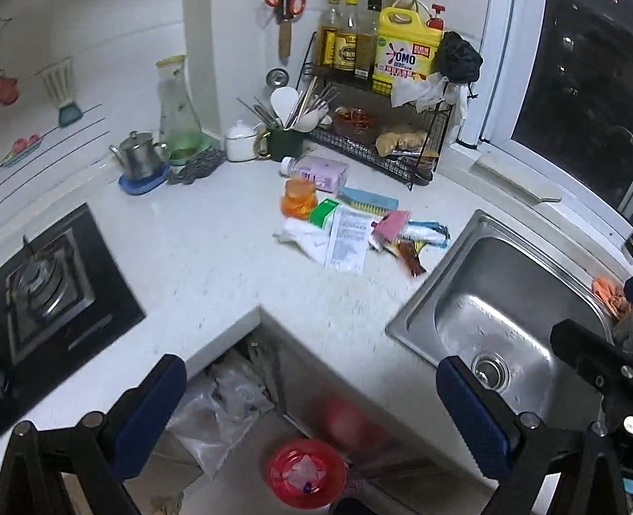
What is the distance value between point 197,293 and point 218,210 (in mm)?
190

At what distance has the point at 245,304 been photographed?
1.270 feet

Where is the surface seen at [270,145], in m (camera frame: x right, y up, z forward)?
(-0.100, 0.250, 0.621)

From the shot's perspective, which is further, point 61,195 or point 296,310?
point 61,195

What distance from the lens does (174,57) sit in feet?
1.54

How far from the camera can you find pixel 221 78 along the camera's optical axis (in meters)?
0.55

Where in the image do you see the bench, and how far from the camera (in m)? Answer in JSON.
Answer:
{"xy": [218, 278], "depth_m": 0.414}

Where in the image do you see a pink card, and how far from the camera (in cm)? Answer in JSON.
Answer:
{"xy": [392, 225], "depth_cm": 45.5}

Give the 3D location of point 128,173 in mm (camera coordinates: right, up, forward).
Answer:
(-408, 188, 534)

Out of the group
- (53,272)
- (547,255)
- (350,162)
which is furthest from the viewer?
(350,162)

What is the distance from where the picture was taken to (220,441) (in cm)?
75.7

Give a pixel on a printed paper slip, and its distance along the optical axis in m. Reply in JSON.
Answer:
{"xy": [347, 239], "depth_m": 0.458}

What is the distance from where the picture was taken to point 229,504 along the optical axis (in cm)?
71.6

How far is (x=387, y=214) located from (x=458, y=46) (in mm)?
369

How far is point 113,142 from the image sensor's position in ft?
1.80

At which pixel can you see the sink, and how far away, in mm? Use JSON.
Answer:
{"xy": [497, 322], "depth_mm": 583}

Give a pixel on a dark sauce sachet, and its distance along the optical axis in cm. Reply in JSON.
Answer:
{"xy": [410, 256], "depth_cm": 45.2}

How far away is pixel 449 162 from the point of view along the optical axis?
0.64 m

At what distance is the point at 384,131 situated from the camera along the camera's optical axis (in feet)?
2.05

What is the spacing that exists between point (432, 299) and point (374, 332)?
108 millimetres

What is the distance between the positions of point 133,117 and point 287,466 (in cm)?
109.0

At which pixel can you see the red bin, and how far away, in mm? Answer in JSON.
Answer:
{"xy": [307, 474], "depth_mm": 778}
